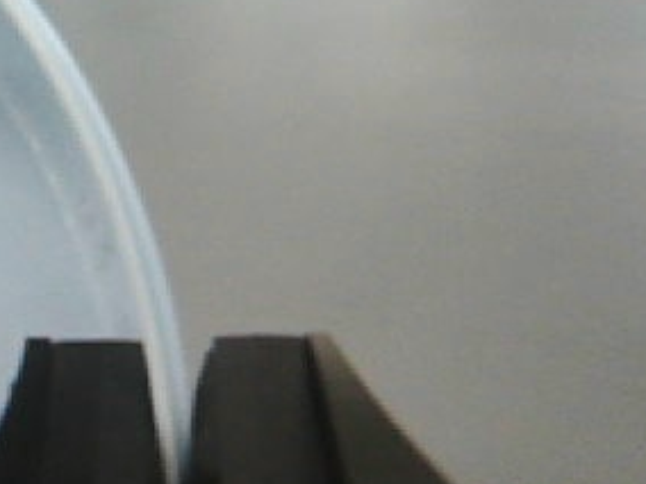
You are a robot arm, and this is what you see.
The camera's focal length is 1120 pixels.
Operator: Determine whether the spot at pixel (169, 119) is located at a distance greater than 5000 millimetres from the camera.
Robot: No
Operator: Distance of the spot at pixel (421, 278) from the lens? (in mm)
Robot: 1803 millimetres
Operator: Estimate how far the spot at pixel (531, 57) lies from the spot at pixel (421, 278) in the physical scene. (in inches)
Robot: 32 inches
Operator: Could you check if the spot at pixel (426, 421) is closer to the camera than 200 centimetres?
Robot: Yes
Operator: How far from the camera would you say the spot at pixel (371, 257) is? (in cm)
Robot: 186 centimetres
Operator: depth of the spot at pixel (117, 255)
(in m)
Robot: 0.14 metres
